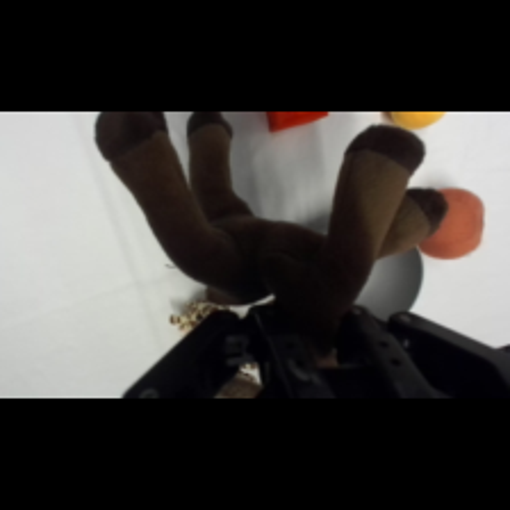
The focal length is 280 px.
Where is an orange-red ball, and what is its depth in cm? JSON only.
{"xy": [461, 233], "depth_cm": 33.6}
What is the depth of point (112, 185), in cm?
34.1
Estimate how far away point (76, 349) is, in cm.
40.4
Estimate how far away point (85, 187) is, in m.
0.34
